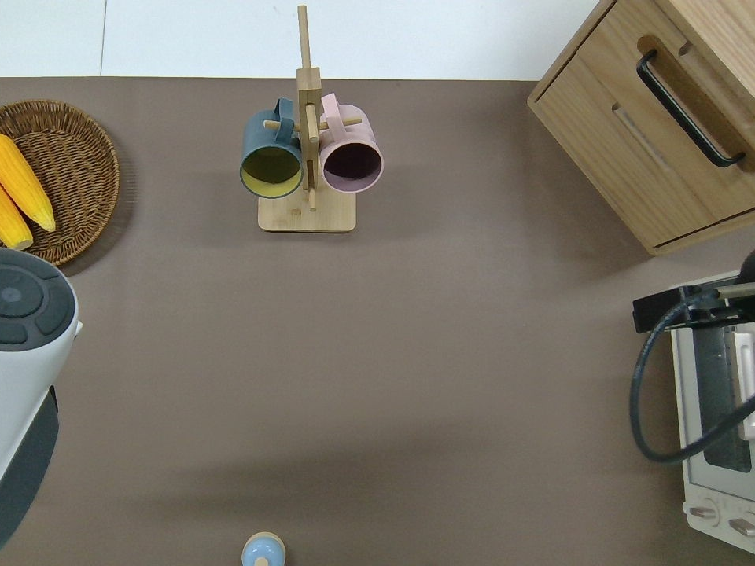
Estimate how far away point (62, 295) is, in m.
0.313
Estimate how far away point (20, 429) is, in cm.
30.0
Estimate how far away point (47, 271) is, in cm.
31.8
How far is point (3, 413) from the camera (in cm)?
28.6
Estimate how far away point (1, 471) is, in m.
0.286
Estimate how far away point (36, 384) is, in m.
0.303
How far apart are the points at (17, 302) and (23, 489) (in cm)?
10.2
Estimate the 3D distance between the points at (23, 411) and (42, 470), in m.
0.038
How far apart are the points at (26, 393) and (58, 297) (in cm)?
5.5
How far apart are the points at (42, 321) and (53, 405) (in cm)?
6.4
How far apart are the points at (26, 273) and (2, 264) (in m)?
0.013
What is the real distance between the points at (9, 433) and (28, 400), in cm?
1.9
